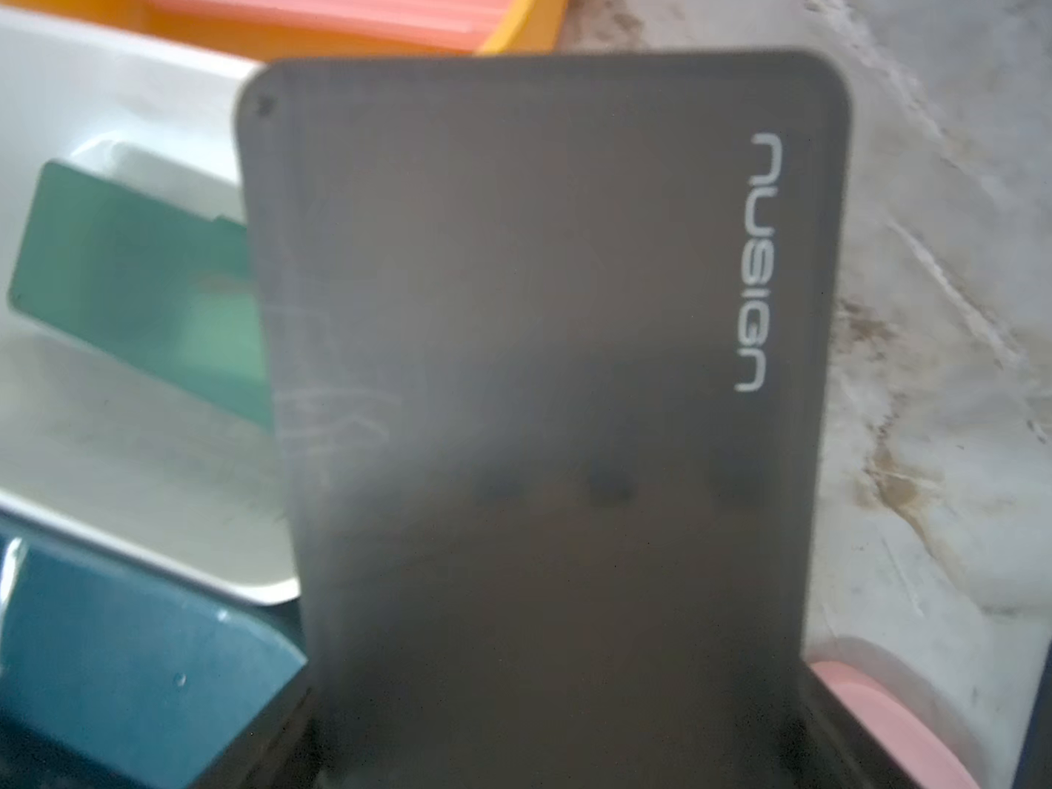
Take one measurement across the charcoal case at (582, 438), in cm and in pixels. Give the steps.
Physical size: about 6.8 cm
Edges: (279, 438), (819, 438)
Size in the image = 819 - 279 = 540 px
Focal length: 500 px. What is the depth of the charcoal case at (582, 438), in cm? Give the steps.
Depth = focal length * physical size / size in the image = 500 * 6.8 / 540 = 6.3 cm
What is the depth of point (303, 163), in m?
0.06
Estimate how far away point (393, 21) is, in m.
0.21
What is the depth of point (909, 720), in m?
0.18
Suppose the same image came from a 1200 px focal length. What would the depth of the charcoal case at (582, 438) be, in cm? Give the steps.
Depth = focal length * physical size / size in the image = 1200 * 6.8 / 540 = 15.1 cm
